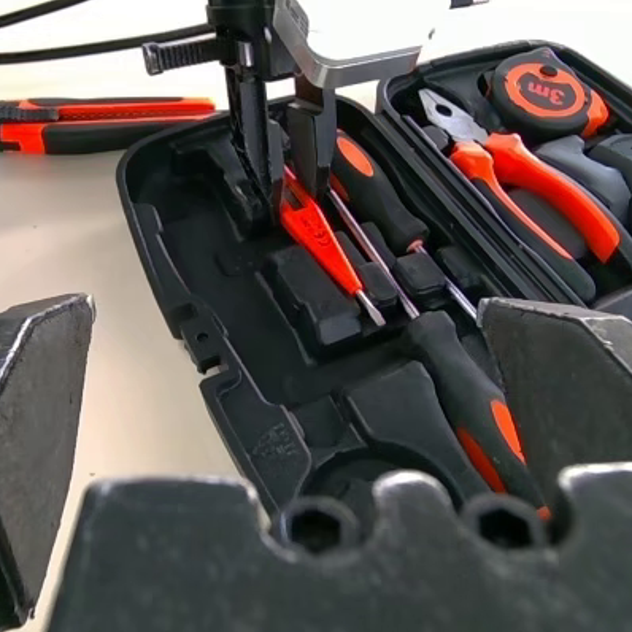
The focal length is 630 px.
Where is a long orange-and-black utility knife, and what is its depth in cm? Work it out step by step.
Location: (34, 126)
Endpoints: (91, 99), (91, 153)
Apparent size = 153 - 99 = 54 px
Physical size: about 3.1 cm
Depth = focal length * physical size / apparent size = 630 * 3.1 / 54 = 36.2 cm
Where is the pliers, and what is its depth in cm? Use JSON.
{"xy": [496, 161], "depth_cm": 31.3}
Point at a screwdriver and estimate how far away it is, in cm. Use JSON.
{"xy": [302, 216], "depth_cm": 28.8}
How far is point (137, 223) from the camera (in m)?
0.28
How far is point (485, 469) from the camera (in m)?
0.22
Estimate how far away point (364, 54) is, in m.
0.20
